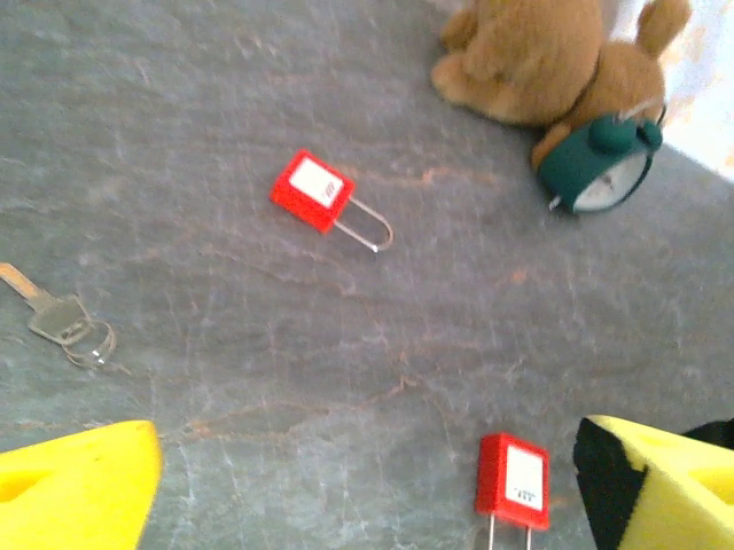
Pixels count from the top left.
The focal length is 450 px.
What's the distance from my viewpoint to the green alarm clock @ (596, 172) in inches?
about 15.4 inches

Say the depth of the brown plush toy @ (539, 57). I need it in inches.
about 15.3 inches

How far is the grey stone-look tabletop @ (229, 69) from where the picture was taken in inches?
about 13.3 inches

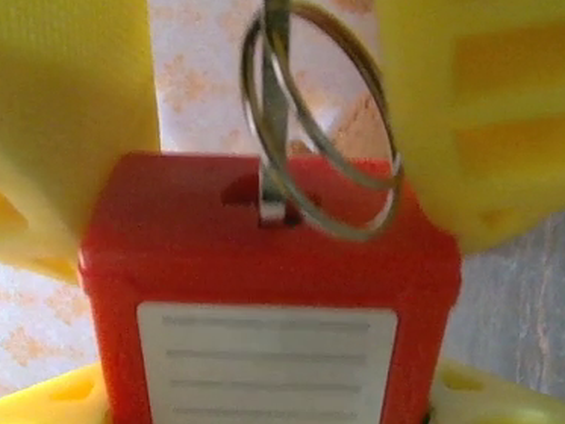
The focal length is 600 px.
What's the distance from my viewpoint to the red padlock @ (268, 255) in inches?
about 2.4 inches

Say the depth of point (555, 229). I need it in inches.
about 14.7 inches

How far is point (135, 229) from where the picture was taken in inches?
about 2.5 inches

